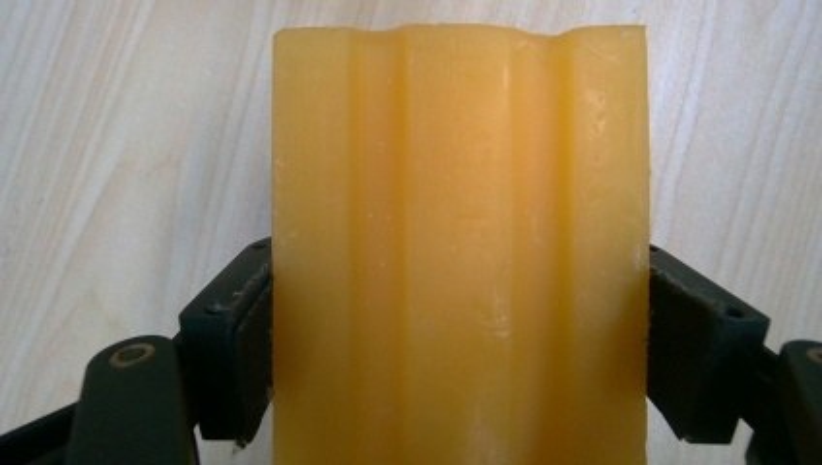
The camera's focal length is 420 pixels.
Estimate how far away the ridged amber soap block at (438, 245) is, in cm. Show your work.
Real span ≈ 6.7 cm
Edges: (274, 245), (648, 245)
Apparent span = 648 − 274 = 374 px
Depth = focal length × real span ÷ apparent span = 420 × 6.7 ÷ 374 = 7.5 cm
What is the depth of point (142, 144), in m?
0.14
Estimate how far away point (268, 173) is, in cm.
13.9
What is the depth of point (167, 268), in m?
0.14
